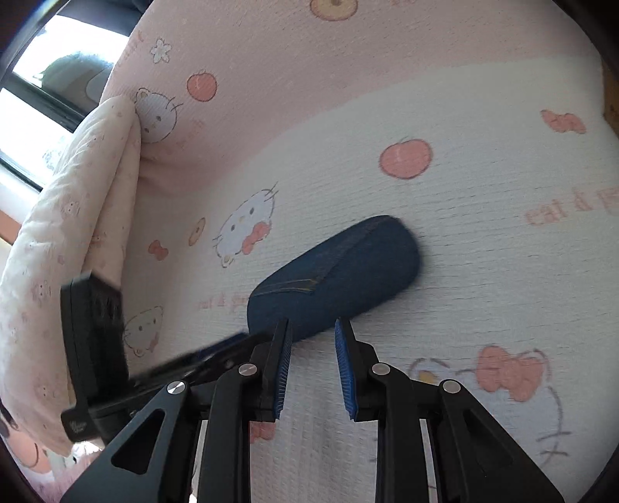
Would you say the spot at pixel [331, 193] is behind the spot at pixel [238, 164], depth-wise, from the camera's view?

no

Where along the depth axis is the spot at pixel [326, 228], counting from the camera? Tell me briefly.

About 9.0in from the camera.

what depth is the cloth at [348, 77] at
Tell me briefly.

Looks like 10.9in.

farther from camera: the spot at pixel [419, 120] or the spot at pixel [319, 81]? Tell me briefly.

The spot at pixel [319, 81] sits farther back.

what depth is the spot at pixel [371, 170] at
Tell me briefly.

Approximately 8.6in.

